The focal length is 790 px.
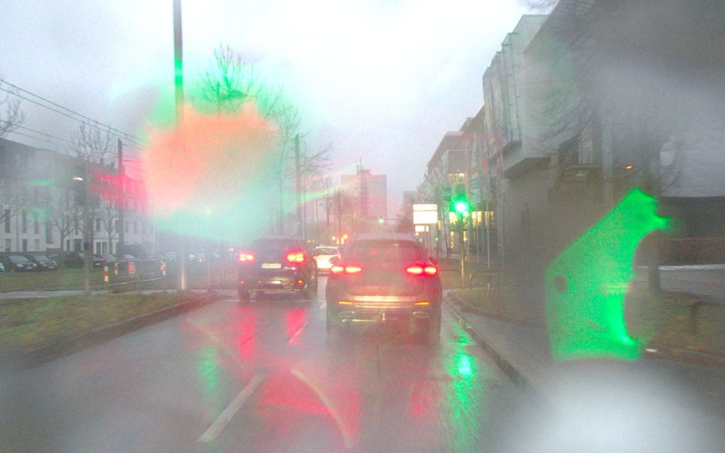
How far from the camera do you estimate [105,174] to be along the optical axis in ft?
154

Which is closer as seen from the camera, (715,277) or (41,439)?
(41,439)

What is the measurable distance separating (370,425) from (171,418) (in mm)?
5206

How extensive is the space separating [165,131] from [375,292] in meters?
11.6

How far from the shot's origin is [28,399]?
797 centimetres

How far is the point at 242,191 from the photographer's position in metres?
33.7

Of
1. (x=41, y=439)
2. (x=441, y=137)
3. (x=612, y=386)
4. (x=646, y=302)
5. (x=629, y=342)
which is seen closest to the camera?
(x=41, y=439)

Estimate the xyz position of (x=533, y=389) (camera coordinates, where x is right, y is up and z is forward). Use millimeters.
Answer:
(1787, -1626, 8173)

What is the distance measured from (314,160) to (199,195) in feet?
77.5

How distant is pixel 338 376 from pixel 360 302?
43.4 inches

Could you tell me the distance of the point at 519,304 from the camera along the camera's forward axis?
1657 centimetres

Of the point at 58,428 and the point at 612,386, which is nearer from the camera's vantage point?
the point at 58,428

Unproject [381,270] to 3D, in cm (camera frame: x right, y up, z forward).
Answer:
(28, -62, 1185)

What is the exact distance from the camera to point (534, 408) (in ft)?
23.9

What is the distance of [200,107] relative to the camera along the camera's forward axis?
33.1 meters

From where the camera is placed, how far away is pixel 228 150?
34.7m

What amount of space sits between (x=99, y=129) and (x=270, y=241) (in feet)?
102

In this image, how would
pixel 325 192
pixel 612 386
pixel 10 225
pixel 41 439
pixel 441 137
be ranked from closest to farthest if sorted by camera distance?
pixel 41 439, pixel 612 386, pixel 325 192, pixel 441 137, pixel 10 225

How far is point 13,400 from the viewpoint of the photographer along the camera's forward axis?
785cm

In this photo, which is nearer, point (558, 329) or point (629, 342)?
point (629, 342)

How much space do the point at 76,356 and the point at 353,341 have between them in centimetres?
383

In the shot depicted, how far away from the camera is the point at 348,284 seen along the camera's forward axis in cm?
1186

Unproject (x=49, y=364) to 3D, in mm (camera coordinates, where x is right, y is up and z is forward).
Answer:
(-3905, -1637, 10042)
